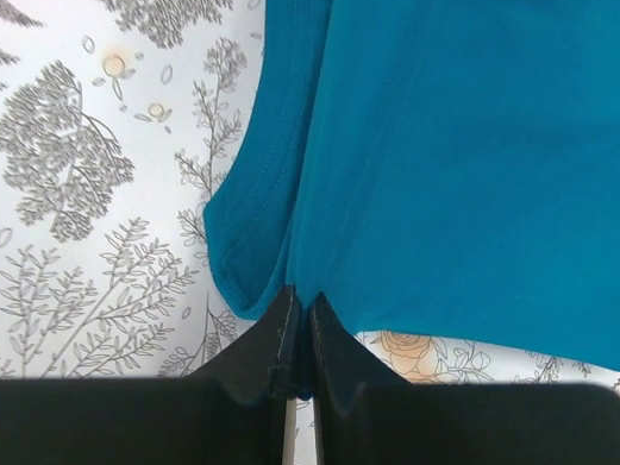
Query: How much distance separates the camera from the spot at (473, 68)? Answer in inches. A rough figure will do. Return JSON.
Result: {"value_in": 8}
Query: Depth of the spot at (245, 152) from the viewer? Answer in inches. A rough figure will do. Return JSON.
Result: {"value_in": 8}
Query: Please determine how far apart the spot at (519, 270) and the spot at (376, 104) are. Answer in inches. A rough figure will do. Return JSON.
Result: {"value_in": 4}
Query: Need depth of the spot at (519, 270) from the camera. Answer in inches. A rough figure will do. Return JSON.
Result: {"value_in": 8}
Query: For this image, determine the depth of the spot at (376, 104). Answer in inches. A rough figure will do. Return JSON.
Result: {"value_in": 7}
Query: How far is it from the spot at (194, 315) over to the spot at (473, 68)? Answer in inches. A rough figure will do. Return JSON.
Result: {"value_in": 6}
